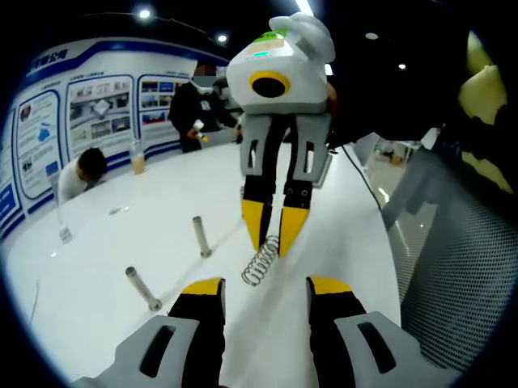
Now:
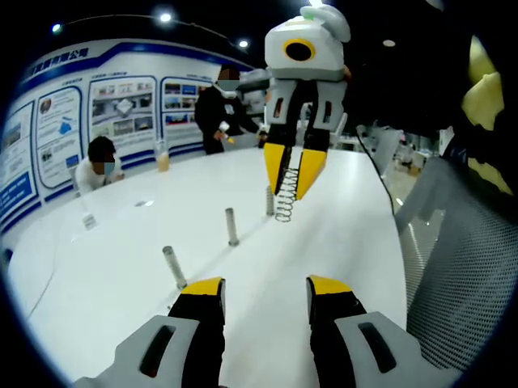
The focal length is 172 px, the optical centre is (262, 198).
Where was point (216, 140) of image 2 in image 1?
[191, 138]
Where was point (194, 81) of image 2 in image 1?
[171, 77]
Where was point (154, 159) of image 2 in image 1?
[130, 162]
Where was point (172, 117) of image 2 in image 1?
[149, 116]
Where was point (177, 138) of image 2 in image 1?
[155, 137]
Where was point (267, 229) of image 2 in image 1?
[239, 236]
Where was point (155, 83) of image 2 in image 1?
[132, 82]
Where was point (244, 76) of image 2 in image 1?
[222, 71]
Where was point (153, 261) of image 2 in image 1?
[125, 277]
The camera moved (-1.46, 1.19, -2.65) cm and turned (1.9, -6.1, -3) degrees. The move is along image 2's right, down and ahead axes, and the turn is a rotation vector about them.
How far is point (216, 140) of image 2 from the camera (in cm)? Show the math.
Match in image 1: (191, 138)
Lens distortion: too large to triangulate
Depth by eye ~ 143.6 cm
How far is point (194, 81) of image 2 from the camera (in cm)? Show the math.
Match in image 1: (171, 77)
Lens distortion: too large to triangulate
Depth by eye ~ 201.3 cm
